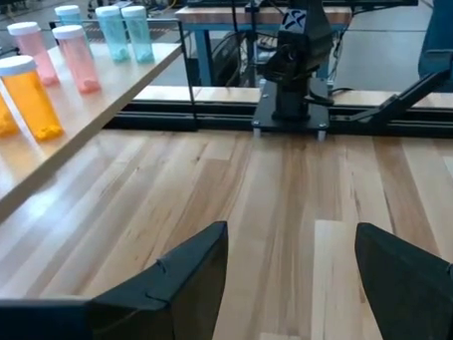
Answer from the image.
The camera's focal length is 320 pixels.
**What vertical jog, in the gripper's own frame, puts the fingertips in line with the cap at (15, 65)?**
up: 5.6 cm

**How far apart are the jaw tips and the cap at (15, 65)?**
about 25.0 cm

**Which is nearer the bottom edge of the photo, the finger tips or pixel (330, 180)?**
the finger tips

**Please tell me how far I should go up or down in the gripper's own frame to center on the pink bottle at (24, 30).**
up: 9.1 cm

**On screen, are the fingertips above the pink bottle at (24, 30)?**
no

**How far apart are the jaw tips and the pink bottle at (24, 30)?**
about 38.9 cm

